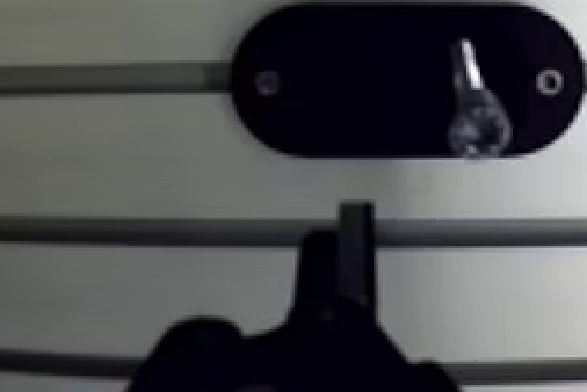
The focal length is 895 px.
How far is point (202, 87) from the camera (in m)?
0.274
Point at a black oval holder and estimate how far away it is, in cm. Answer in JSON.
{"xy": [406, 79], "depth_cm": 25.3}
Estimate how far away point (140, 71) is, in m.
0.273
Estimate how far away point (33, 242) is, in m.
0.284
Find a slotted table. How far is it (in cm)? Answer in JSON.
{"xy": [73, 166], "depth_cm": 27.6}
